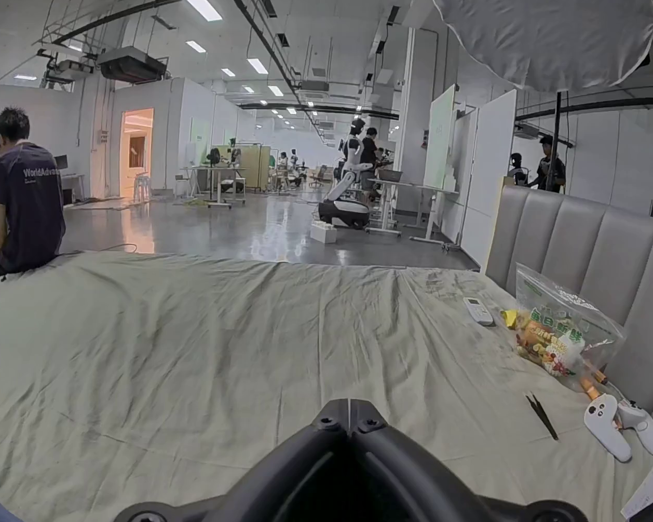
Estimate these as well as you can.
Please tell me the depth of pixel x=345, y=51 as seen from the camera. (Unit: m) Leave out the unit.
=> 6.32
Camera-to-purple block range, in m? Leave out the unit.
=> Not in the image
